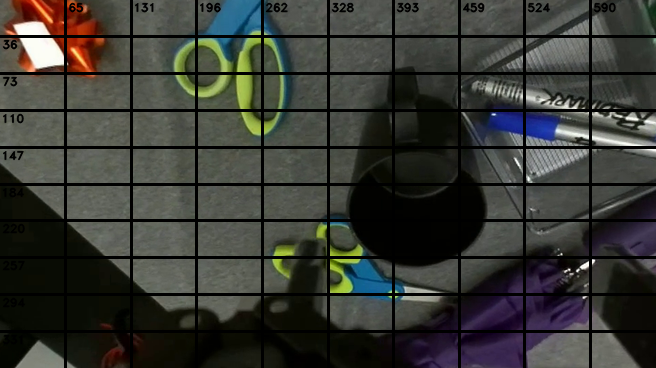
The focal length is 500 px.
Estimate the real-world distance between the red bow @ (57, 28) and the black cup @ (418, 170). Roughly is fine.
Roughly 26 centimeters

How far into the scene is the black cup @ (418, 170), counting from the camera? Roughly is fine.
Roughly 35 centimeters

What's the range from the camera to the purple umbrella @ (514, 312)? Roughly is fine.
Roughly 40 centimeters

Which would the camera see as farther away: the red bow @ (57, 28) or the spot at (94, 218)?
The spot at (94, 218)

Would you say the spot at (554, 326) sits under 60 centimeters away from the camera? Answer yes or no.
Yes

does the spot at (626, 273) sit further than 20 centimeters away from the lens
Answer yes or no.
No

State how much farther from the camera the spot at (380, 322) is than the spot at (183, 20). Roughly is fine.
Roughly 12 centimeters

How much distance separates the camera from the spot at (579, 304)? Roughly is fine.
Roughly 39 centimeters

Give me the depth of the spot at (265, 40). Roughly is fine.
Roughly 35 centimeters

